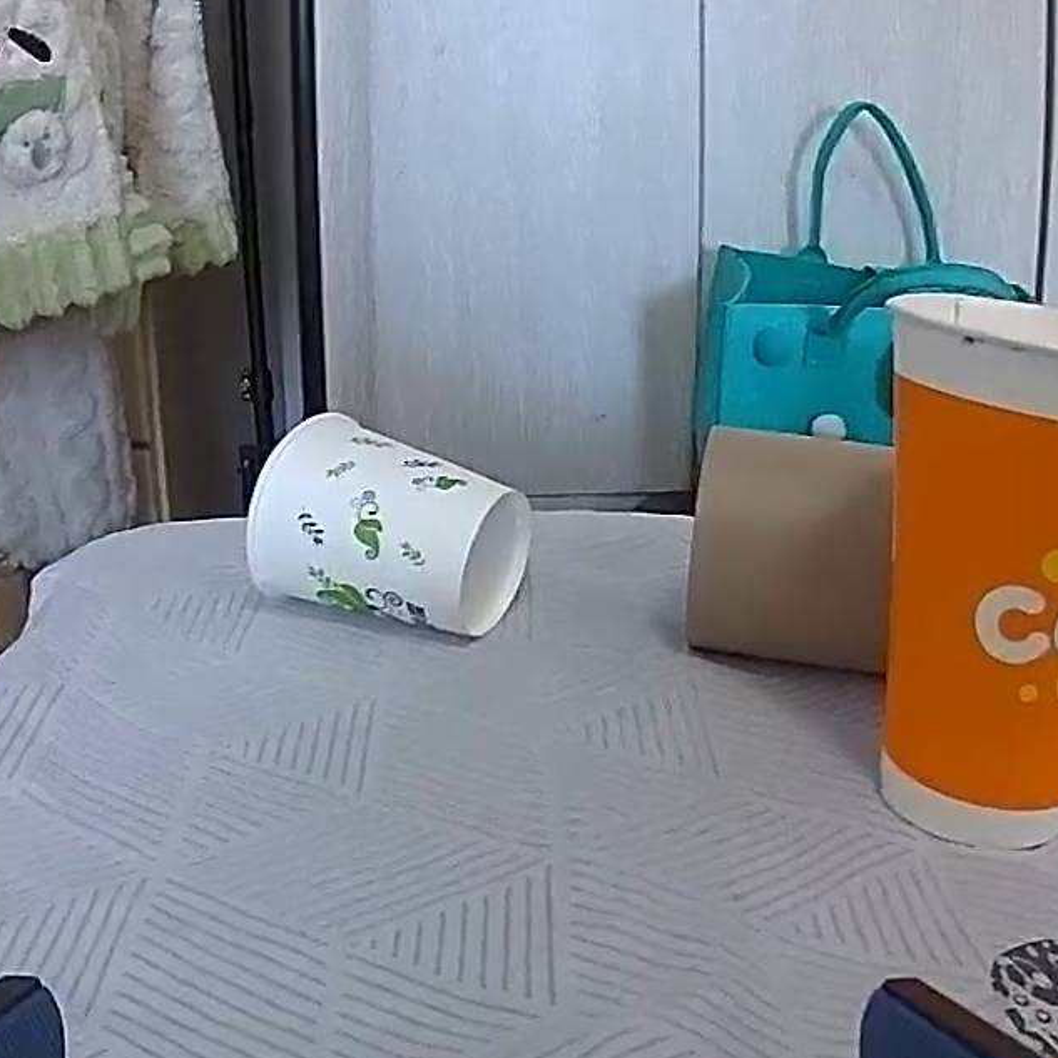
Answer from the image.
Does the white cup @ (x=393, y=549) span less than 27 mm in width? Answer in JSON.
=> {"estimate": false}
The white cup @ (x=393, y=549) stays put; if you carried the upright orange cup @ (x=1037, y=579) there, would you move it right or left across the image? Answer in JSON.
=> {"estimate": "left"}
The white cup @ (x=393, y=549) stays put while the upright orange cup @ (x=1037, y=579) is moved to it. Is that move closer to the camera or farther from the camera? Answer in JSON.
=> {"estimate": "farther"}
